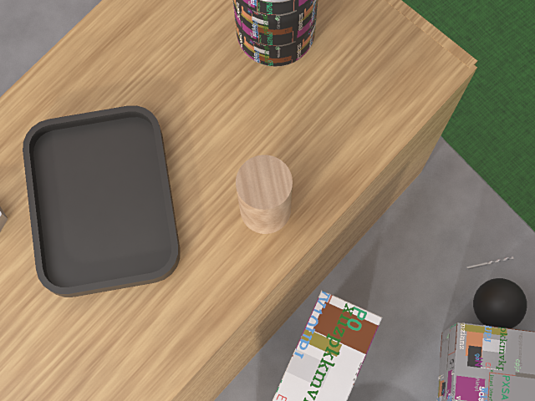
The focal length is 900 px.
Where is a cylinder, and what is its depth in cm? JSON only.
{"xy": [264, 193], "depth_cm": 63.8}
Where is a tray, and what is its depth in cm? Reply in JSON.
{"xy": [100, 201], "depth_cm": 71.6}
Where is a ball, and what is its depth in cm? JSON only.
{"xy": [500, 303], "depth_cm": 94.4}
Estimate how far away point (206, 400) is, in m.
0.902
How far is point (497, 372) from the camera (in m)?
0.889
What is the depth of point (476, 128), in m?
1.930
